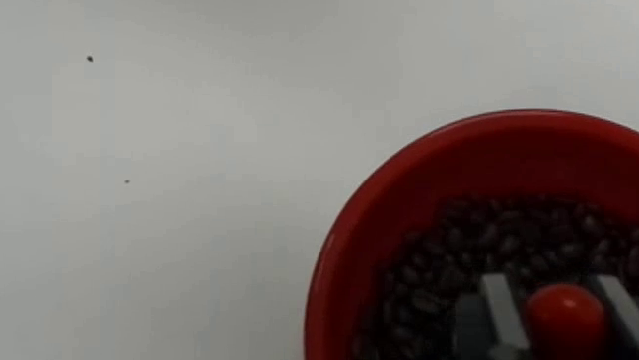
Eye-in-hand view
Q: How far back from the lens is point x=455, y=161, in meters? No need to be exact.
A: I'd estimate 0.26 m.
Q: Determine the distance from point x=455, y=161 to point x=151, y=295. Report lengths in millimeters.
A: I get 135 mm.
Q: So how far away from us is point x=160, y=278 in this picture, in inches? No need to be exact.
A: 12 in from the camera.
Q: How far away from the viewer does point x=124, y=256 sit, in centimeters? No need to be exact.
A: Roughly 31 cm.
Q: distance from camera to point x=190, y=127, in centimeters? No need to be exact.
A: 33 cm.
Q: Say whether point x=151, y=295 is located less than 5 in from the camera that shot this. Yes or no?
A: No.
